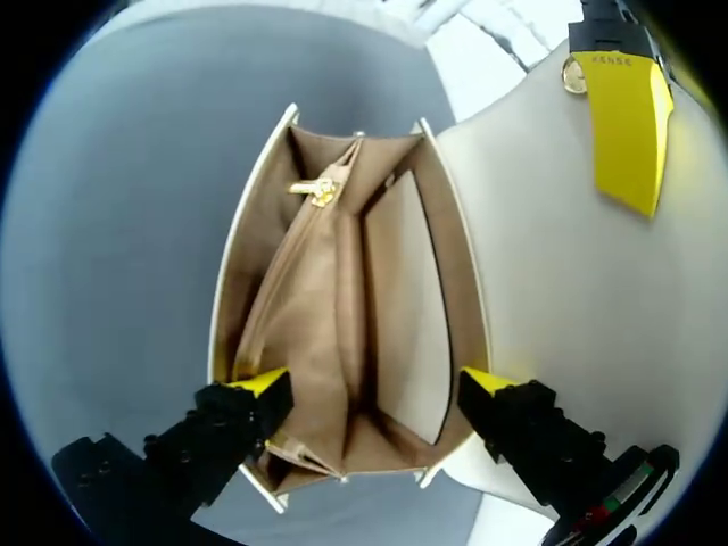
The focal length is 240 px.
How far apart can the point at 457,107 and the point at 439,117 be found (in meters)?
0.070

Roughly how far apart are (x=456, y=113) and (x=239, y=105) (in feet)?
1.192

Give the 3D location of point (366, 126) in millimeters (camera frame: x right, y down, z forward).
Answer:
(-11, -187, 246)

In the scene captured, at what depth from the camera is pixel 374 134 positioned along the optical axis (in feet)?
0.820

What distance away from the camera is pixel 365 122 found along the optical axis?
24.6 cm

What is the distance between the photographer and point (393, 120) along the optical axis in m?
0.269

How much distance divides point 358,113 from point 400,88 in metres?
0.130

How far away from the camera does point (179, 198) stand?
142 millimetres

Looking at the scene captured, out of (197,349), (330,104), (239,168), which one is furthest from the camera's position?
(330,104)

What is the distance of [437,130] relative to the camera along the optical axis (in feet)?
1.031

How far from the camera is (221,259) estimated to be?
16.0cm

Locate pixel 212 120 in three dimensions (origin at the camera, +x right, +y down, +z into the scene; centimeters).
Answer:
(-16.1, -16.1, 15.5)

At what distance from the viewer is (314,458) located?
9.1 cm

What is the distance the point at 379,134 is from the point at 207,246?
225mm

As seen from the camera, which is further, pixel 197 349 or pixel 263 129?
pixel 263 129

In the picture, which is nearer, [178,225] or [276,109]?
[178,225]

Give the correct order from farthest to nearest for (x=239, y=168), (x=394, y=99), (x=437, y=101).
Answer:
(x=437, y=101)
(x=394, y=99)
(x=239, y=168)

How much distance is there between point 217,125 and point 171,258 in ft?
0.445

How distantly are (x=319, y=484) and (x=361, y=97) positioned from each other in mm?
446

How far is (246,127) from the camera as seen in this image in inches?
6.87

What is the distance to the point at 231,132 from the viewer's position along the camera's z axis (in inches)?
6.57

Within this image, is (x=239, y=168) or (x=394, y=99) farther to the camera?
(x=394, y=99)

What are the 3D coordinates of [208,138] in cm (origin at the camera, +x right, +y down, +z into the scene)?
(-15.6, -13.6, 15.5)
